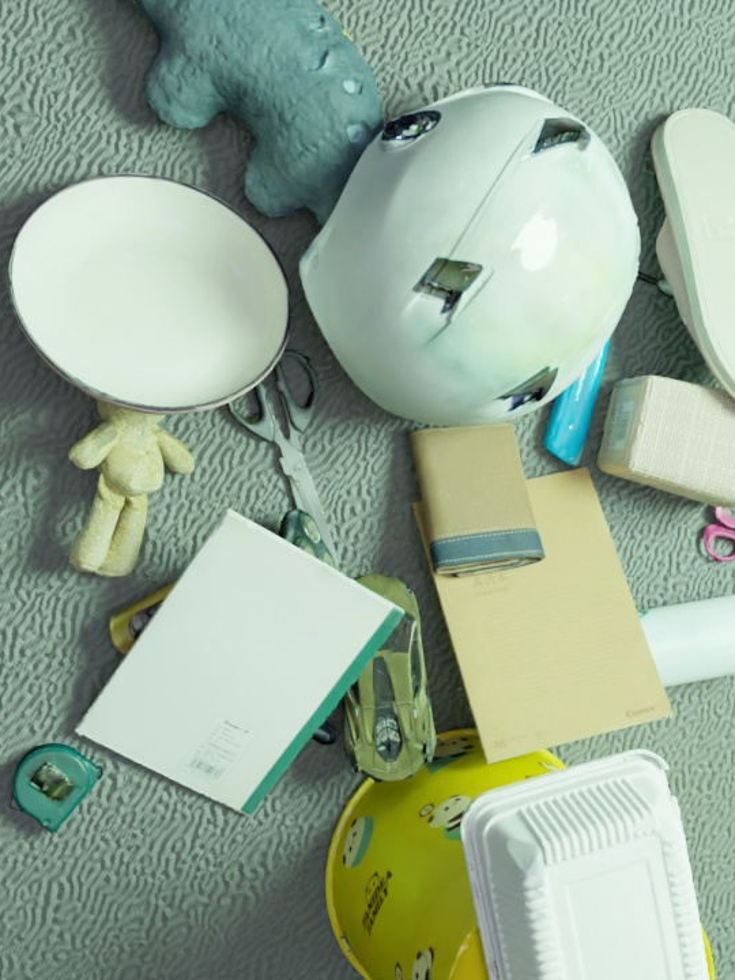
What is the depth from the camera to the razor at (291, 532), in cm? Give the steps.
Edge pixels: (108, 622), (320, 534)
Actual size across the view ≈ 16.7 cm
Apparent size = √((320 − 108)² + (622 − 534)²) = 230 px
Focal length ≈ 1250 px
Distance = focal length × actual size ÷ apparent size = 1250 × 16.7 ÷ 230 = 90.8 cm
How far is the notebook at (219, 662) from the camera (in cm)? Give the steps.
Edge pixels: (316, 558), (167, 778)
Actual size across the view ≈ 19.2 cm
Apparent size = √((316 − 167)² + (778 − 558)²) = 266 px
Distance = focal length × actual size ÷ apparent size = 1250 × 19.2 ÷ 266 = 90.2 cm
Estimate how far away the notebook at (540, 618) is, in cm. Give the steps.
Edge pixels: (528, 480), (601, 735)
Actual size across the view ≈ 20.5 cm
Apparent size = √((601 − 528)² + (735 − 480)²) = 265 px
Distance = focal length × actual size ÷ apparent size = 1250 × 20.5 ÷ 265 = 96.7 cm
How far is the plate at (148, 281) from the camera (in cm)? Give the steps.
Edge pixels: (10, 295), (289, 295)
Actual size across the view ≈ 19.4 cm
Apparent size = 289 − 10 = 279 px
Distance = focal length × actual size ÷ apparent size = 1250 × 19.4 ÷ 279 = 86.9 cm
